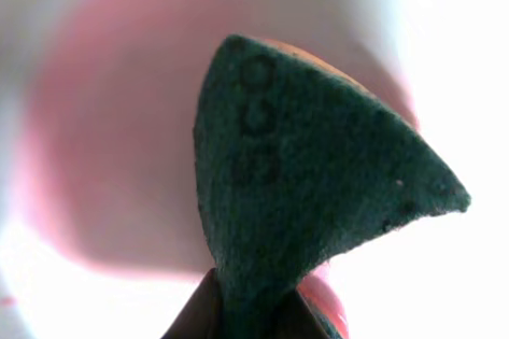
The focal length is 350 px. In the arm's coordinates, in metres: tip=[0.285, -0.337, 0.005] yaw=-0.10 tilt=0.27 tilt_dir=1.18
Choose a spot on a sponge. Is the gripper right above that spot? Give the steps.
Sponge: pixel (308, 186)
Going straight down, the gripper lands at: (242, 287)
Error right in the image ≈ 0.012 m
Error up in the image ≈ 0.033 m
Image right, in the arm's axes = (cos(yaw), sin(yaw)) = (cos(-0.10), sin(-0.10)) = (0.995, -0.100)
Image up, in the arm's axes = (-sin(yaw), cos(yaw)) = (0.100, 0.995)
Move = error right × image right + error up × image up = 0.012 × (0.995, -0.100) + 0.033 × (0.100, 0.995) = (0.015, 0.032) m
Goal = tip + move = (0.285, -0.337) + (0.015, 0.032) = (0.300, -0.305) m
Distance to move = √(0.015² + 0.032²) = 0.035 m
Lined up (within 0.02 m)? 0.035 ≥ 0.02, so no
